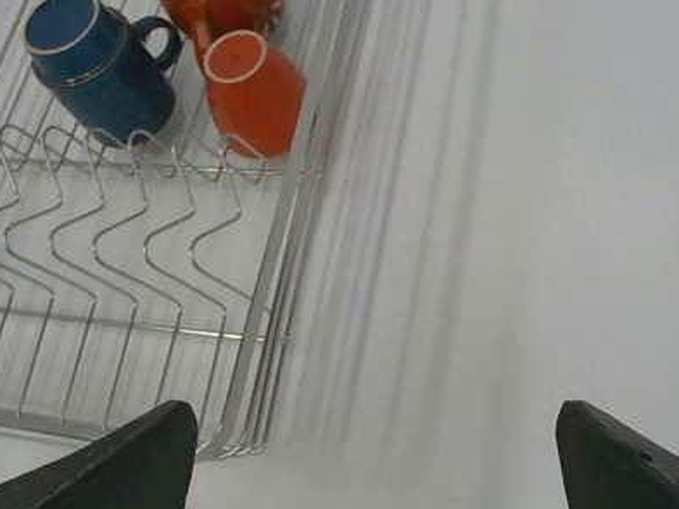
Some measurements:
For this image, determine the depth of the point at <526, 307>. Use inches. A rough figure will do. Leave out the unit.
15

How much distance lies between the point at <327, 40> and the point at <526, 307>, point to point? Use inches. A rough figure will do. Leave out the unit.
10

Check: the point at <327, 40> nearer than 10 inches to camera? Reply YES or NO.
NO

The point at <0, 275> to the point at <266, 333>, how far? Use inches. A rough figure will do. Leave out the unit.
8

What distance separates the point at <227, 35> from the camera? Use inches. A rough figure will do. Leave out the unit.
16

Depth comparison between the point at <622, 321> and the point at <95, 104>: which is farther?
point at <95, 104>

